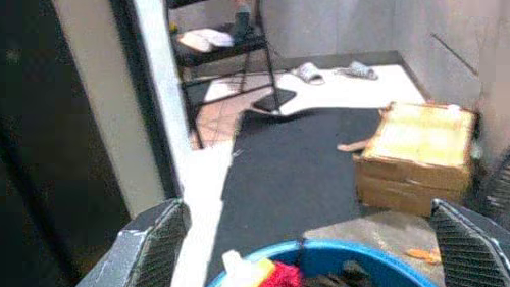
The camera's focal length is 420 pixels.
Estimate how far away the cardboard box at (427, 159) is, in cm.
115.0
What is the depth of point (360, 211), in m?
1.339
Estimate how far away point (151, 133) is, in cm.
112.4
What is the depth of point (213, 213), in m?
1.398
